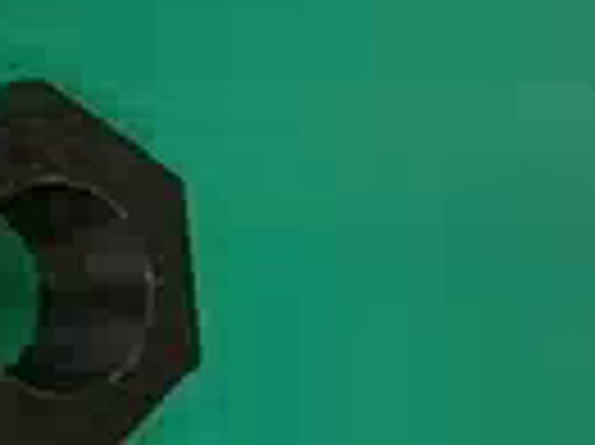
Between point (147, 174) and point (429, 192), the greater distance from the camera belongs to point (429, 192).
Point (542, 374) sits 49.2 centimetres from the camera.
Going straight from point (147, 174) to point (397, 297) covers 17.5 centimetres.
